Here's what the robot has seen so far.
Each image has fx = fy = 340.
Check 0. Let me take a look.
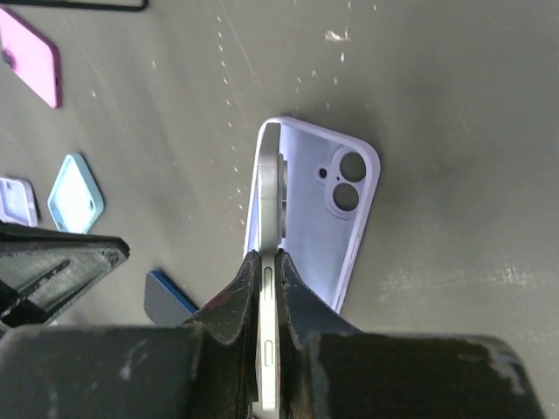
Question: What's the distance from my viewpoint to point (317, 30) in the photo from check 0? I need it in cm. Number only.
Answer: 17.3

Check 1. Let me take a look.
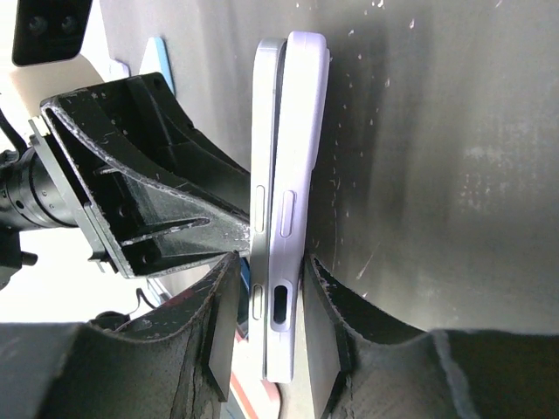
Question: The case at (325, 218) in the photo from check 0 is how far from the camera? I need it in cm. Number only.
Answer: 20.0

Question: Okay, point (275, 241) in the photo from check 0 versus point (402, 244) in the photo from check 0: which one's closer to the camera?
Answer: point (275, 241) in the photo from check 0

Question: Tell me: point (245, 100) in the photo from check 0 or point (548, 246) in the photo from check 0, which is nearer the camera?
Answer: point (548, 246) in the photo from check 0

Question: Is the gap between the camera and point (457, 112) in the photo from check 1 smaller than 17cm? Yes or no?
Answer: yes

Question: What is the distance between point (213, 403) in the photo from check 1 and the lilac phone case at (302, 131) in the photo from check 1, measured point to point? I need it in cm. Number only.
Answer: 8.9

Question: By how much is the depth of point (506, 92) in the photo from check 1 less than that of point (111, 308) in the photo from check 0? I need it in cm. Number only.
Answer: 37.9

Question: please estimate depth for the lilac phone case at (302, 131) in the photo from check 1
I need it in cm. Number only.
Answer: 12.2

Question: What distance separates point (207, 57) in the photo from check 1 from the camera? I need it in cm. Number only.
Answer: 27.4

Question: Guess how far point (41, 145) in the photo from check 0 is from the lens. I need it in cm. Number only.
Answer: 47.0

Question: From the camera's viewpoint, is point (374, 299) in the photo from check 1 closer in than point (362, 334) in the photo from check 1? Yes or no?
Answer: no

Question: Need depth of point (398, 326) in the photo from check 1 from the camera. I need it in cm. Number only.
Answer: 7.2

